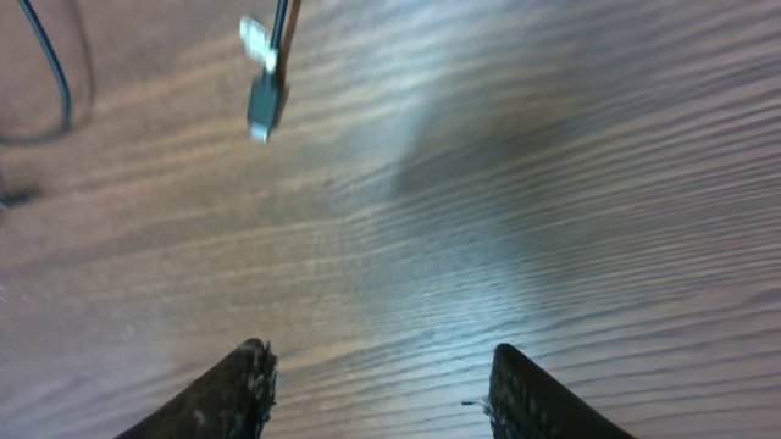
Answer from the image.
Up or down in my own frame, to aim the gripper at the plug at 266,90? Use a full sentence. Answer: For pointing at the plug at 266,90, the required vertical shift in the tool frame is up.
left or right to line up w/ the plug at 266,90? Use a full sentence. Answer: With the gripper as reference, the plug at 266,90 sits to the left.
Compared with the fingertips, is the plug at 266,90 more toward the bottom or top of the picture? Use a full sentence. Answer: The plug at 266,90 is nearer the top of the picture than the fingertips.
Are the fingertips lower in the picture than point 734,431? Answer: No.
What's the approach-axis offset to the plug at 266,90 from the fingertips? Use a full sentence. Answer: Counting only the direction the gripper points, the plug at 266,90 is ahead of the jaw tips by 4.1 in.
